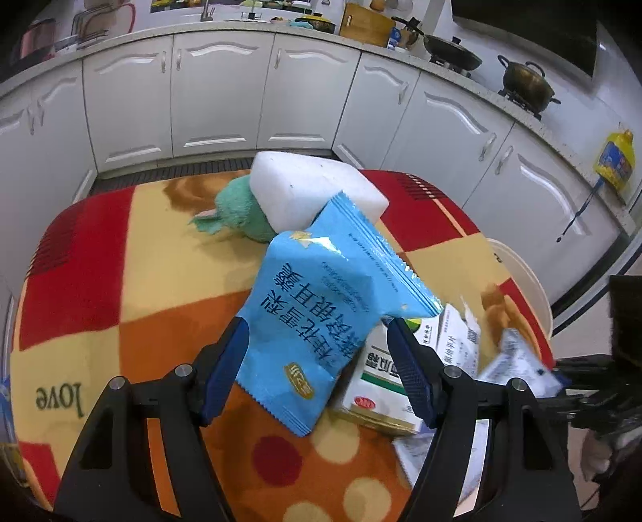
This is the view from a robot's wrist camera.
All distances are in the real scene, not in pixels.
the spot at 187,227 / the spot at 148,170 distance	1208 millimeters.
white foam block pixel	309,189
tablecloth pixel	160,281
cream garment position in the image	Not in this picture.
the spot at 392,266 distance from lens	114 millimeters.
